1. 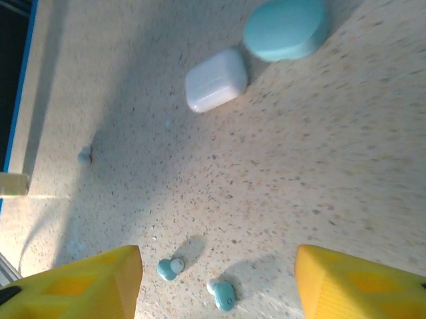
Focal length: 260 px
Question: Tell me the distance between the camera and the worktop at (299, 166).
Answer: ~188mm

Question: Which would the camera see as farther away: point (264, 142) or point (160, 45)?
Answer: point (160, 45)

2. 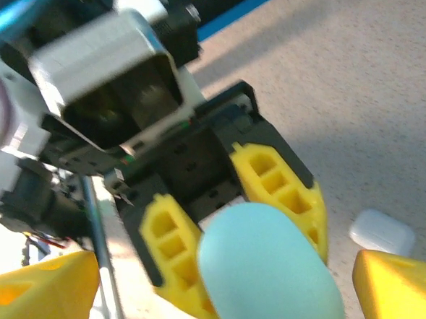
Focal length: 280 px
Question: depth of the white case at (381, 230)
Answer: ~296mm

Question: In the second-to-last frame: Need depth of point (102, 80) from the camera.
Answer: ~360mm

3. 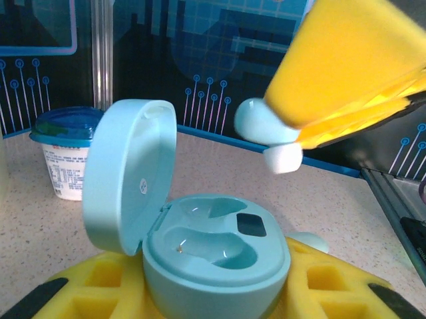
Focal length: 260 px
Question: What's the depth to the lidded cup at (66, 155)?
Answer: ~316mm

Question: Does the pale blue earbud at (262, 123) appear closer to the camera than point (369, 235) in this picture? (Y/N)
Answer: Y

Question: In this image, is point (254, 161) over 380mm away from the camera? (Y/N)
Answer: Y

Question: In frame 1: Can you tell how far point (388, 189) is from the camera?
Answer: ~155mm

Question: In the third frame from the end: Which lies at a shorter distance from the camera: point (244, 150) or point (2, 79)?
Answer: point (244, 150)

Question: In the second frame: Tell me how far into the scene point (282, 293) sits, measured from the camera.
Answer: ~88mm

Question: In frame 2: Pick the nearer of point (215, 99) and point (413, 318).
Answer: point (413, 318)

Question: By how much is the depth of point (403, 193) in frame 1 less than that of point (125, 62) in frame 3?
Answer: 562mm

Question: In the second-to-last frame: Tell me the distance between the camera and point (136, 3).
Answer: ~109mm

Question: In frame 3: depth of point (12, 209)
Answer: ~323mm

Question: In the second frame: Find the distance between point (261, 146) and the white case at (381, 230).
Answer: ~243mm

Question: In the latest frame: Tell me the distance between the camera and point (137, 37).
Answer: ~676mm

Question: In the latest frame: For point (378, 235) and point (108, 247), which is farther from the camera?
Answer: point (378, 235)

